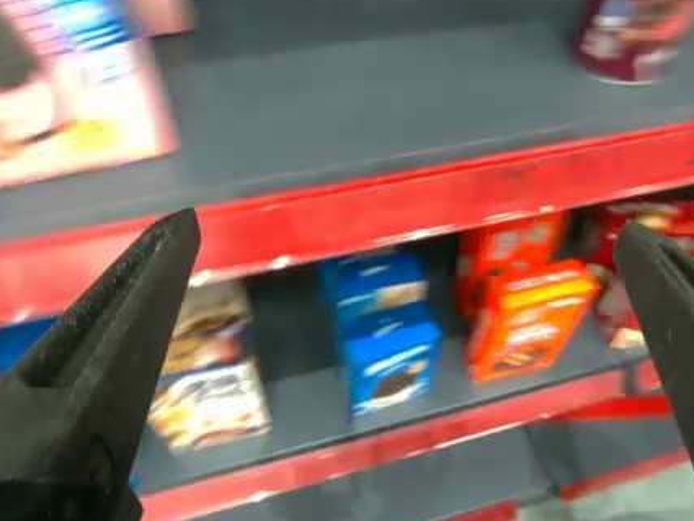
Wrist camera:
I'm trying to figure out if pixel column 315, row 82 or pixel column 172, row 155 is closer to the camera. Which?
Of pixel column 315, row 82 and pixel column 172, row 155, nearest the camera position is pixel column 172, row 155.
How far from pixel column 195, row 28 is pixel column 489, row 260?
The estimated distance from pixel column 195, row 28 to pixel column 489, row 260 is 40.3 centimeters.
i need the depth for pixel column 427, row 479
Pixel column 427, row 479 has a depth from the camera of 93.3 centimeters.
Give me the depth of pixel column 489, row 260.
Relative to the camera, pixel column 489, row 260 sits at a depth of 62.4 centimeters.
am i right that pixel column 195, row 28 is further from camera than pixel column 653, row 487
no
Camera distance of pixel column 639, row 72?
Pixel column 639, row 72 is at a depth of 32.2 centimeters.
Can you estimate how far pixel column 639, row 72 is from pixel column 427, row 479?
distance from pixel column 427, row 479 to pixel column 639, row 72 is roughly 78.8 centimeters
